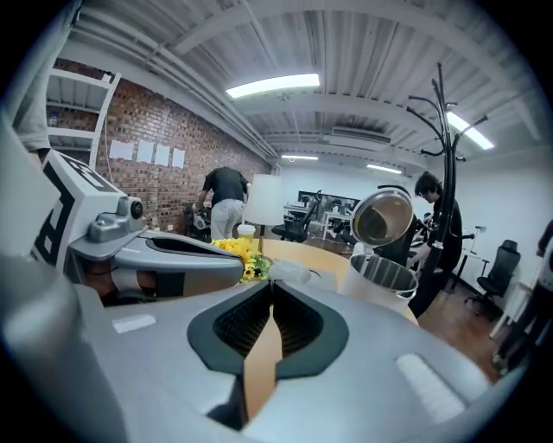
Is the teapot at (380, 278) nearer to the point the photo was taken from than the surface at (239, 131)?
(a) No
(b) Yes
b
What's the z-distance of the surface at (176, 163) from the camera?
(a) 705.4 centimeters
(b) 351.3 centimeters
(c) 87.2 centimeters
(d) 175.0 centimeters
d
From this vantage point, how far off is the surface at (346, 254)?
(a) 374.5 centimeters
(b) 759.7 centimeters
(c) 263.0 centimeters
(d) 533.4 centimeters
c
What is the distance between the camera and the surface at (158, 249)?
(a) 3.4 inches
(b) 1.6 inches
a
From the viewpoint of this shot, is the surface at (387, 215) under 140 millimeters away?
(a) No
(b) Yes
a
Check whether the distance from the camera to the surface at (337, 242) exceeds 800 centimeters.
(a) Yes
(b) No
b
